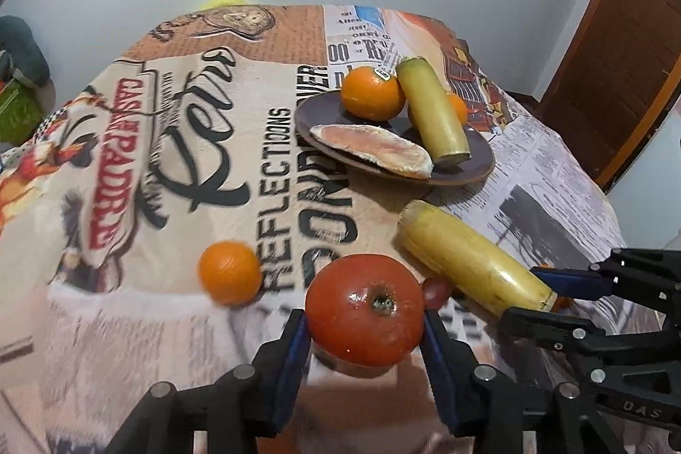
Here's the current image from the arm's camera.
Input: Which way, right or left, should the smaller orange fruit at pixel x=228, y=266 be shifted to be centred horizontally in the image?
(a) right (b) left
Output: a
Input: Toward which side of the frame must the smaller orange fruit at pixel x=228, y=266 be moved to get to the tomato at pixel x=364, y=305? Choose left or right.
(a) right (b) left
Output: a
Input: Is the 10cm finger gap wide enough to fit the tomato at pixel x=364, y=305?
(a) Yes (b) No
Output: a
